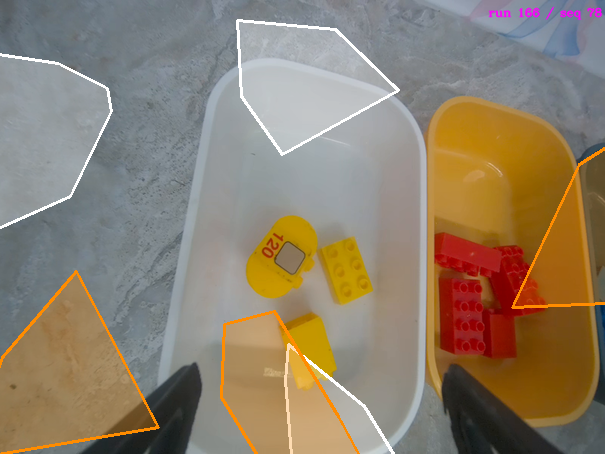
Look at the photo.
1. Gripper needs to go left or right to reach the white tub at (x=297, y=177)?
Relative to my fingers, the white tub at (x=297, y=177) is on my left.
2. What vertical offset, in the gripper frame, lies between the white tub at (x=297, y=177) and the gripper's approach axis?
In the gripper frame, the vertical correction needed to align with the white tub at (x=297, y=177) is 2.4 centimeters up.
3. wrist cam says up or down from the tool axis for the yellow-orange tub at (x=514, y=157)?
Judging by the wrist camera, the tool tip reaches alignment with the yellow-orange tub at (x=514, y=157) by moving up.
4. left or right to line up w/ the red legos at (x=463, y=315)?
Aligning the TCP with the red legos at (x=463, y=315) requires a shift to the right.
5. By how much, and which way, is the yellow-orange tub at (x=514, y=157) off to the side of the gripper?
The arm's lateral step to align the jaws with the yellow-orange tub at (x=514, y=157) is 21.1 centimeters to the right.
